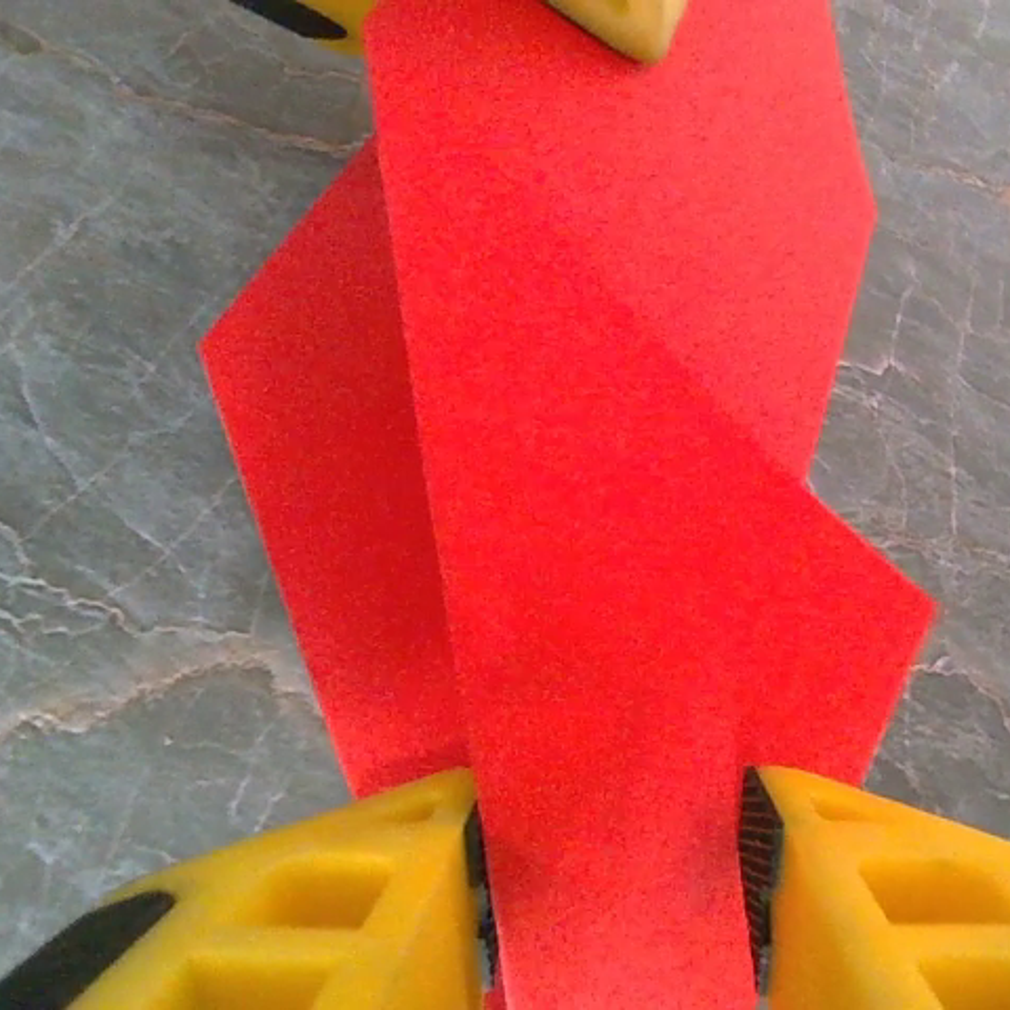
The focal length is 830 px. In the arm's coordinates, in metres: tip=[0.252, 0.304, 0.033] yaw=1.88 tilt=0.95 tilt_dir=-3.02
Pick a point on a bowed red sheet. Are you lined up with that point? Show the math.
Bowed red sheet: pixel (562, 594)
Spot straight below the gripper: (628, 807)
Gap right in the picture ≈ -0.011 m
Gap up in the picture ≈ 0.020 m
Picture right, in the arm's axes = (cos(yaw), sin(yaw)) = (cos(1.88), sin(1.88)) = (-0.304, 0.953)
Picture up, in the arm's axes = (-sin(yaw), cos(yaw)) = (-0.953, -0.304)
Move = gap right · picture right + gap up · picture up = -0.011 · (-0.304, 0.953) + 0.020 · (-0.953, -0.304) = (-0.016, -0.017) m
Target = tip + move = (0.252, 0.304) + (-0.016, -0.017) = (0.236, 0.287) m
Distance to move = √((-0.016)² + (-0.017)²) = 0.023 m
Lined up (within 0.02 m)? 0.023 ≥ 0.02, so no
